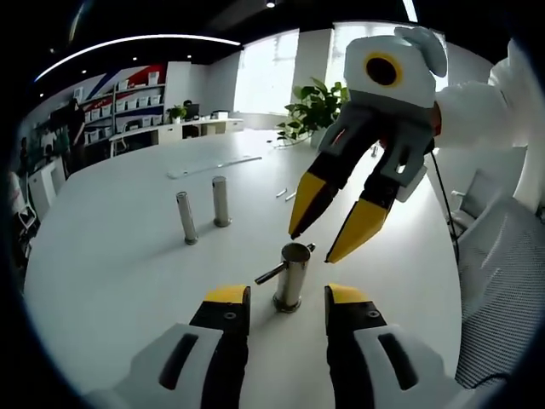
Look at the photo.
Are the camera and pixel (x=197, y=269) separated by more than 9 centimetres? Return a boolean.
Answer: true
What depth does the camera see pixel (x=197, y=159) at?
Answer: approx. 50.0 centimetres
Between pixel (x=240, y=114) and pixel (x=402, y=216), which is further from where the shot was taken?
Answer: pixel (x=240, y=114)
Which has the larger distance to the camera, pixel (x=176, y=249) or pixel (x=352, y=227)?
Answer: pixel (x=176, y=249)
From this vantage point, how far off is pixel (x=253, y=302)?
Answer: approx. 14.4 centimetres
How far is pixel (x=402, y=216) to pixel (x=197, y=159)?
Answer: approx. 57.0 centimetres
